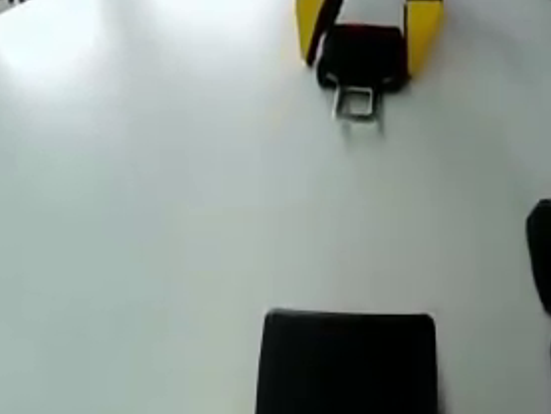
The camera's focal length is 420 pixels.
Is it pixel (225, 267) or pixel (275, 391) that's closer to the camera?
A: pixel (225, 267)
B: pixel (275, 391)
B: pixel (275, 391)
Pixel (444, 64) is how far from the camera?
A: 580 mm
B: 378 mm
C: 247 mm
C: 247 mm
Which object has the greater depth, pixel (42, 160) or pixel (484, 335)?
A: pixel (484, 335)
B: pixel (42, 160)
B: pixel (42, 160)
What distance separates pixel (450, 321) from the camera?
A: 82 mm
B: 241 mm
C: 413 mm
D: 141 mm
D: 141 mm
please estimate depth for pixel (331, 206)
A: 113 mm
B: 183 mm
B: 183 mm
Please give distance of pixel (225, 267) from pixel (42, 160).
A: 47 mm
B: 107 mm
C: 161 mm
D: 71 mm
C: 161 mm
